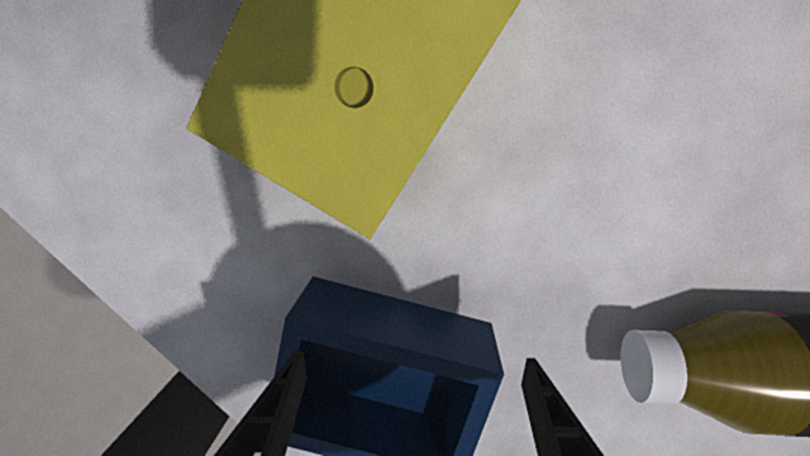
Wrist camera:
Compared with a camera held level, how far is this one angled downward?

72°.

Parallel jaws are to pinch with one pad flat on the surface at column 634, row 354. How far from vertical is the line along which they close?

90°.

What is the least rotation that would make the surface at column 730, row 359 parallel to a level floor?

50°.

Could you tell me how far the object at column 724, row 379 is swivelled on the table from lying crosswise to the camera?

0°.

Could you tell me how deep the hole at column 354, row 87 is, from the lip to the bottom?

9 mm.

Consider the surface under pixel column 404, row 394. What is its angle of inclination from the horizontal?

0°.

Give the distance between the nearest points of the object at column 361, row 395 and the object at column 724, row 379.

59 mm.

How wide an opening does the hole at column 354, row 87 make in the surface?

13 mm.

